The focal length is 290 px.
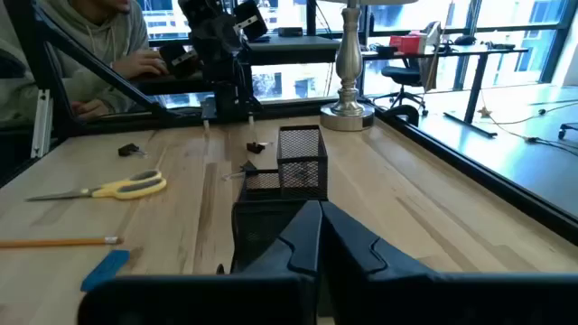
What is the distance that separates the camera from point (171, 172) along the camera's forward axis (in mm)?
490

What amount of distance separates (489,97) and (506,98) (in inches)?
8.63

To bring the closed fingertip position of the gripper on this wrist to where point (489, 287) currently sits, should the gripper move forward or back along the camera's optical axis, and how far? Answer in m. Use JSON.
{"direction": "back", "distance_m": 0.075}

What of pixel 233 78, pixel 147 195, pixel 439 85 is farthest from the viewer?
pixel 439 85

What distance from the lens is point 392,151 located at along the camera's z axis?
549mm

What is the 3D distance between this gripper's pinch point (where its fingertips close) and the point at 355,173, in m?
0.377

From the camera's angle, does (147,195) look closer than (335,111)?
Yes

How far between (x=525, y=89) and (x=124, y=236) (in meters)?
5.344

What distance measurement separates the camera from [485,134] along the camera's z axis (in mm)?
2886

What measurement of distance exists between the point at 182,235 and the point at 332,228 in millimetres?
309

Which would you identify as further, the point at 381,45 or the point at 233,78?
the point at 381,45

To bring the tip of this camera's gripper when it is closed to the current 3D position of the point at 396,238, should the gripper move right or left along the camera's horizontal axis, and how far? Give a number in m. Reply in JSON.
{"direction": "right", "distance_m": 0.105}

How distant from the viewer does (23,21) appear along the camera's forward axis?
21.57 inches

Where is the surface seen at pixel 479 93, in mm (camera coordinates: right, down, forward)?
(1937, -737, 3060)

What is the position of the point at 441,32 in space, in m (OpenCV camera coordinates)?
(1.444, -1.291, 2.875)

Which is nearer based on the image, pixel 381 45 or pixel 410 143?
pixel 410 143

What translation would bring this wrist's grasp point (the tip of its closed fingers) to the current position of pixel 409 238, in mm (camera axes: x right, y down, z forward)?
(121, 68, 226)

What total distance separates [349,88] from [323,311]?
50.9 centimetres

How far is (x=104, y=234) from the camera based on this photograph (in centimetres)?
35.2

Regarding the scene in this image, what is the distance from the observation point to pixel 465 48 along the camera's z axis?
2.784 metres

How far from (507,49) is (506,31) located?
169.2 cm

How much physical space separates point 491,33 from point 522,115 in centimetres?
134.0

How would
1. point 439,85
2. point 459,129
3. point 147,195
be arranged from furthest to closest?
1. point 439,85
2. point 459,129
3. point 147,195

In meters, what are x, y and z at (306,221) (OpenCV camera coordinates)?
(0.003, 0.017, 0.085)

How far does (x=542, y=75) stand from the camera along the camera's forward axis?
165.06 inches

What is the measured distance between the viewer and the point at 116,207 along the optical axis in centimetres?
40.2

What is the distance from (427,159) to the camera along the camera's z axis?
0.514 metres
